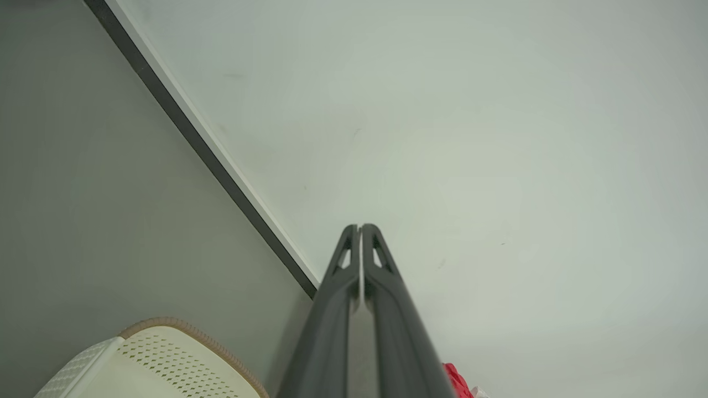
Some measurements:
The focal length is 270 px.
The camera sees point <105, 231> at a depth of 42.7 centimetres.
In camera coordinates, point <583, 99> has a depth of 48.0 centimetres.
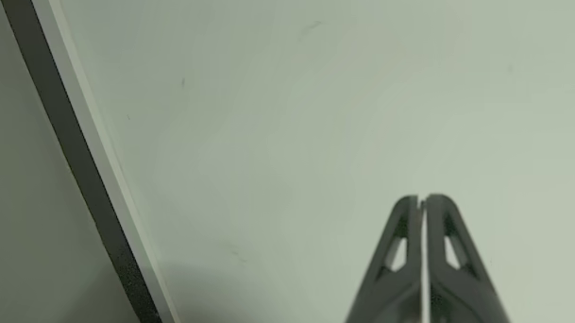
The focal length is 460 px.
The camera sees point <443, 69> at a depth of 55.3 centimetres.
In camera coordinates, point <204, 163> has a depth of 71.9 centimetres.
